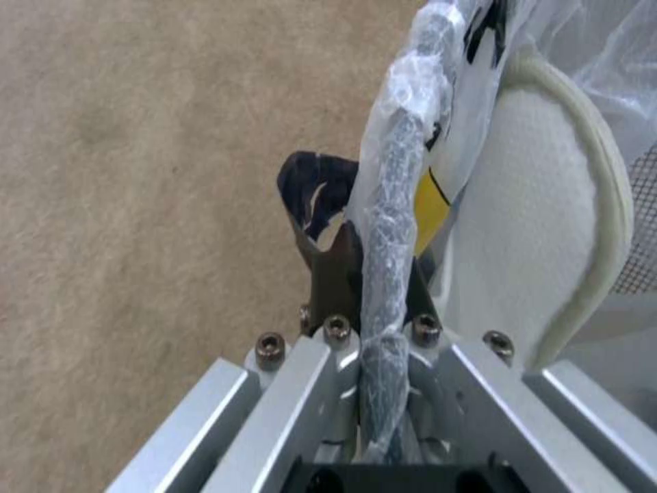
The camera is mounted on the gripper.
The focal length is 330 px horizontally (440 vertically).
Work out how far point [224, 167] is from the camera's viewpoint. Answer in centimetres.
45.3 cm
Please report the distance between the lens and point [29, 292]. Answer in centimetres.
39.1 cm
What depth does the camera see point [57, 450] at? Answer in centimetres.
34.9 cm
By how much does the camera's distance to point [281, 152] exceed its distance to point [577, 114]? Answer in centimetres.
30.8 cm
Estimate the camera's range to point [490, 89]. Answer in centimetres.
13.9 cm
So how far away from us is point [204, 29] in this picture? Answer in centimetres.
51.8 cm
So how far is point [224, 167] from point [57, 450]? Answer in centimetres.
30.2 cm
